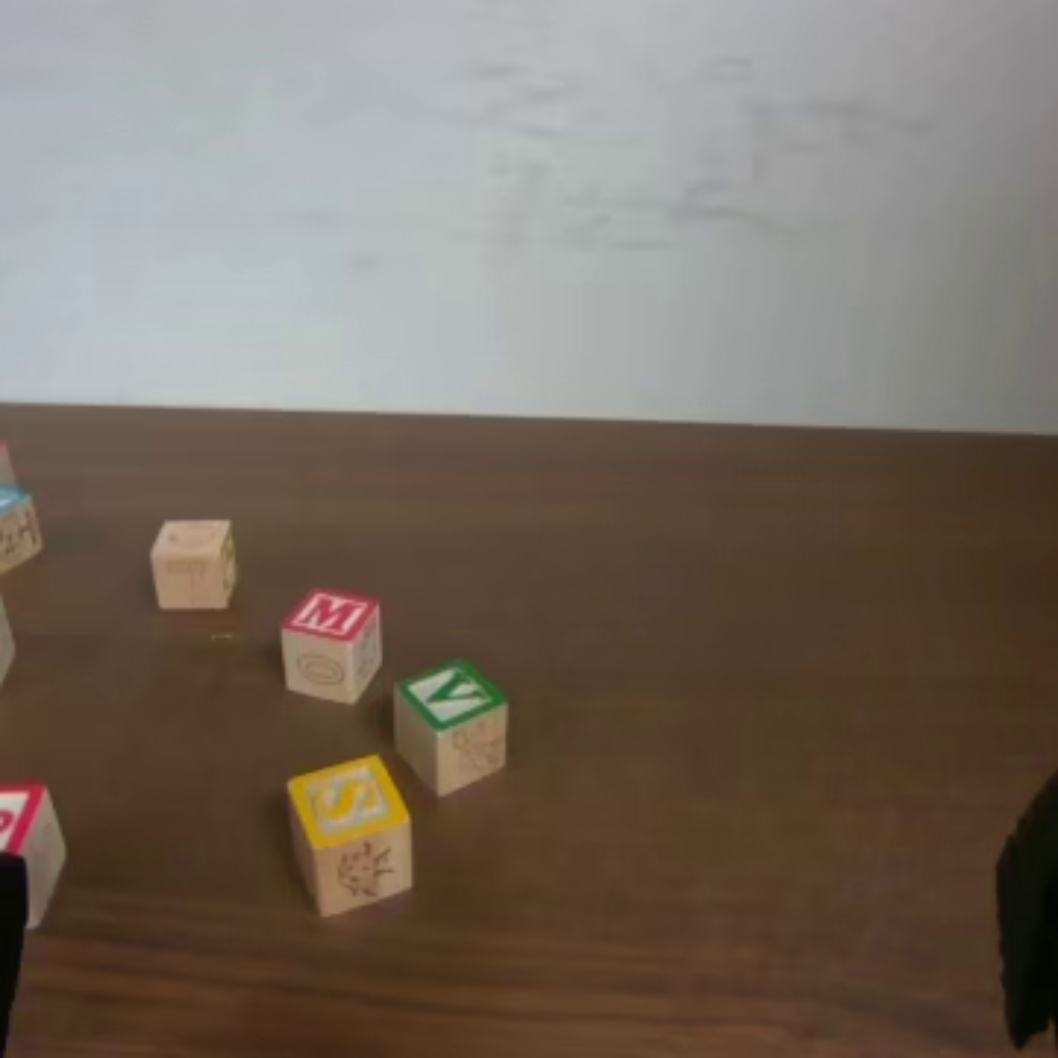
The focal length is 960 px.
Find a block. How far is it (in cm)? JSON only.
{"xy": [348, 812], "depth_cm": 28.6}
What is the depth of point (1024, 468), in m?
0.571
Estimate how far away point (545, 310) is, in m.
0.590
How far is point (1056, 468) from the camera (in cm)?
57.1
